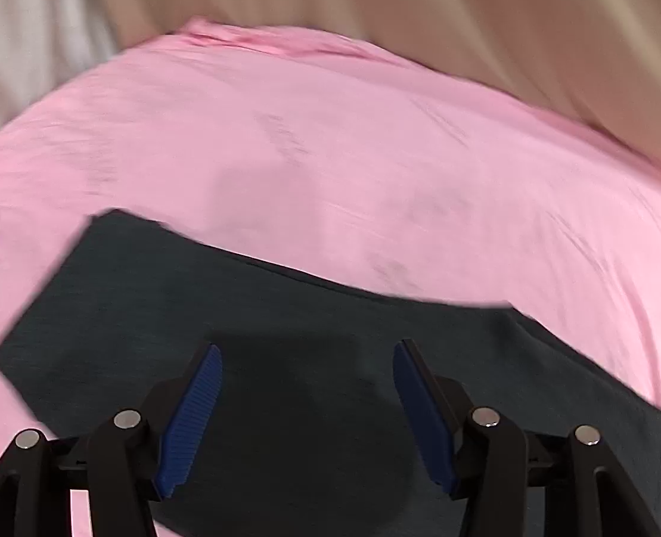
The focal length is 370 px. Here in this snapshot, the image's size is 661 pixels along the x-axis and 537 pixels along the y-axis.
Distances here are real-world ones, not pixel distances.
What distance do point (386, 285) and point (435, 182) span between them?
0.473ft

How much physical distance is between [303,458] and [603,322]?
0.943 feet

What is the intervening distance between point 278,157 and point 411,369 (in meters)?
0.30

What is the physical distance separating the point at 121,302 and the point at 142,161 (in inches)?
7.81

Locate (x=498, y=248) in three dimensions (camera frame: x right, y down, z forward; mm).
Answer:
(154, -17, 310)

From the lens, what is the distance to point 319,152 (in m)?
0.37

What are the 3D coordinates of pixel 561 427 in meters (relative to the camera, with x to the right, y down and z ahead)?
(0.165, 0.114, 0.204)

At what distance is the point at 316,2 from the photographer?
1.453ft

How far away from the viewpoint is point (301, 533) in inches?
6.28

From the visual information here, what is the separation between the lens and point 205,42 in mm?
528

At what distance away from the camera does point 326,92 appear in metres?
0.45

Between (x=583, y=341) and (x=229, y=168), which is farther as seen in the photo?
(x=229, y=168)

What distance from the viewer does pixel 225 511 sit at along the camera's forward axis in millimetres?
161

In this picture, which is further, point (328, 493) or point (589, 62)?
point (589, 62)

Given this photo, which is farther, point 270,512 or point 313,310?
point 313,310

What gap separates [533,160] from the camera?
406 millimetres

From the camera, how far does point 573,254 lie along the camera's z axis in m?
0.32

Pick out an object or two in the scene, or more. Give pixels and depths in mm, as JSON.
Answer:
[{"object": "pink-covered table", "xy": [368, 160], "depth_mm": 367}]
